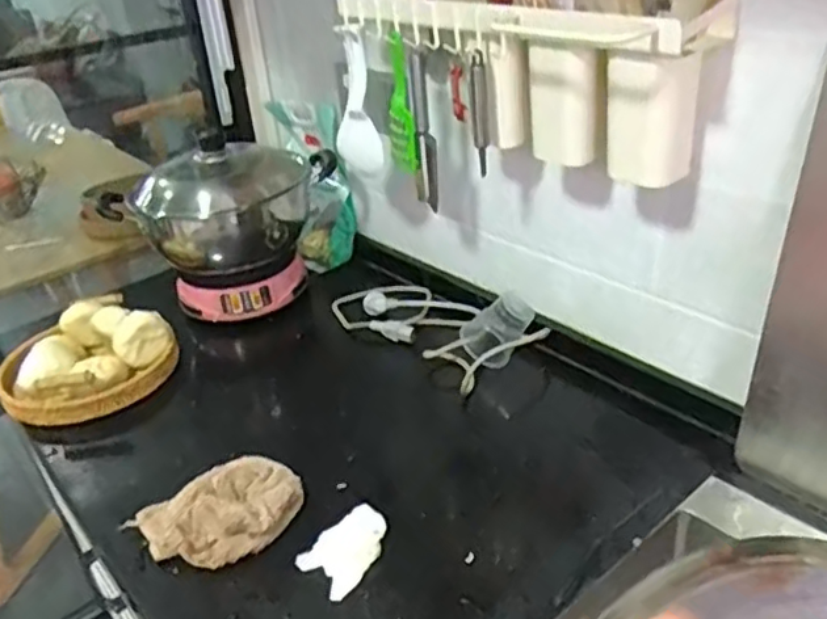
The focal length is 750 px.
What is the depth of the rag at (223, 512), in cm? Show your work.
Edges: (153, 560), (297, 474)
Actual size ≈ 17.1 cm
Apparent size = √((297 - 153)² + (560 - 474)²) = 168 px
Distance from the camera = focal length · actual size / apparent size = 750 · 17.1 / 168 = 76.3 cm
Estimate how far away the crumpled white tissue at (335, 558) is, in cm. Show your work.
Edges: (368, 504), (301, 571)
Actual size ≈ 9.1 cm
Apparent size = √((368 - 301)² + (571 - 504)²) = 95 px
Distance from the camera = focal length · actual size / apparent size = 750 · 9.1 / 95 = 71.8 cm
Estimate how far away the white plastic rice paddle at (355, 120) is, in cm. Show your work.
Edges: (343, 26), (372, 176)
Actual size ≈ 19.5 cm
Apparent size = √((372 - 343)² + (176 - 26)²) = 153 px
Distance from the camera = focal length · actual size / apparent size = 750 · 19.5 / 153 = 95.6 cm
